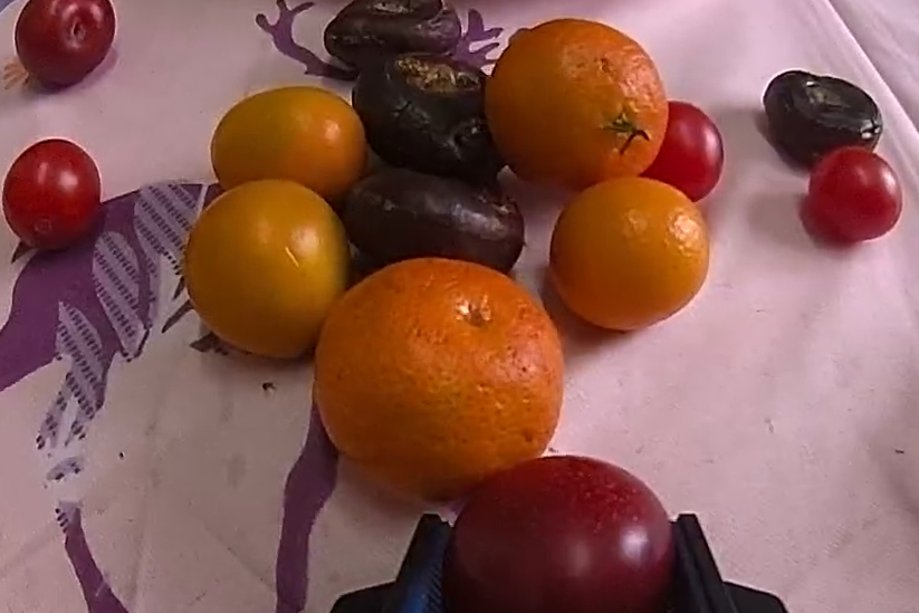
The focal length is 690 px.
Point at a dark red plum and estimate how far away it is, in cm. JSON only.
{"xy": [559, 567], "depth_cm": 9.4}
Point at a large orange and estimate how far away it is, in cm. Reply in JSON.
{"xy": [439, 376], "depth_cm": 11.1}
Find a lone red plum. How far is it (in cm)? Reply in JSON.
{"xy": [64, 31], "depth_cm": 16.6}
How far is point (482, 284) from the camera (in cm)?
12.3
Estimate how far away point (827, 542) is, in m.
0.143
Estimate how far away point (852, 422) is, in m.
0.162
